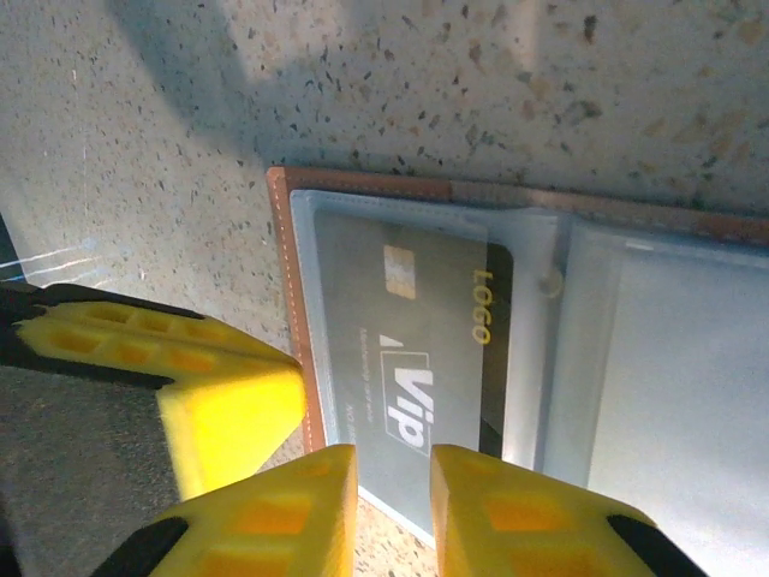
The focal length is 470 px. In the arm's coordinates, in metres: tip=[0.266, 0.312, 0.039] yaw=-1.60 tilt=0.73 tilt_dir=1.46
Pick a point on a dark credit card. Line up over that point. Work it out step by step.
Dark credit card: at (415, 299)
Where the gripper would land: (470, 403)
Gap right in the image ≈ -0.017 m
Gap up in the image ≈ 0.022 m
Image right, in the arm's axes = (cos(yaw), sin(yaw)) = (cos(-1.60), sin(-1.60)) = (-0.029, -1.000)
Image up, in the arm's axes = (-sin(yaw), cos(yaw)) = (1.000, -0.029)
Move = gap right × image right + gap up × image up = -0.017 × (-0.029, -1.000) + 0.022 × (1.000, -0.029) = (0.022, 0.016) m
Target = tip + move = (0.266, 0.312) + (0.022, 0.016) = (0.288, 0.328) m
Length of the move = √(0.022² + 0.016²) = 0.027 m
Lined up already (within 0.02 m)? 0.027 ≥ 0.02, so no
